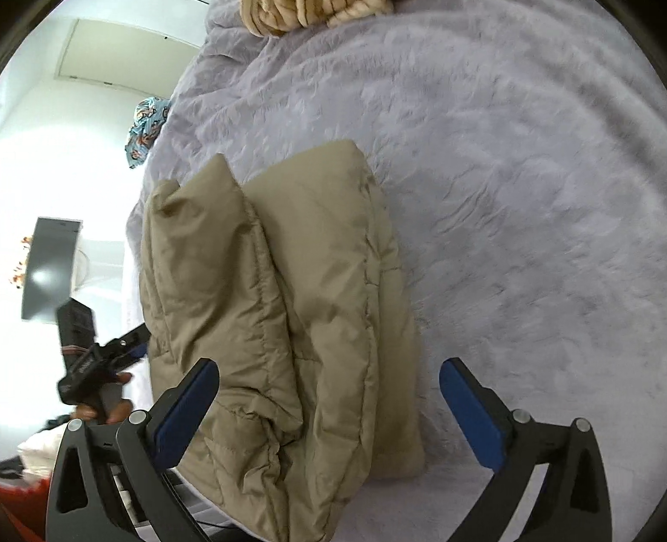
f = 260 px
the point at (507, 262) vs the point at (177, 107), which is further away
The point at (177, 107)
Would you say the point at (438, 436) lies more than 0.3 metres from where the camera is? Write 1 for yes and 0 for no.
0
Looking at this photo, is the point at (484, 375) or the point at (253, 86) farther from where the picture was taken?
The point at (253, 86)
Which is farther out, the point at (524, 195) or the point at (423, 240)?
The point at (423, 240)
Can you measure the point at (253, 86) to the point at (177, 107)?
0.328 metres
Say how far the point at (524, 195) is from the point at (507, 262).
0.051 metres
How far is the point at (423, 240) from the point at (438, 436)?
0.150 metres
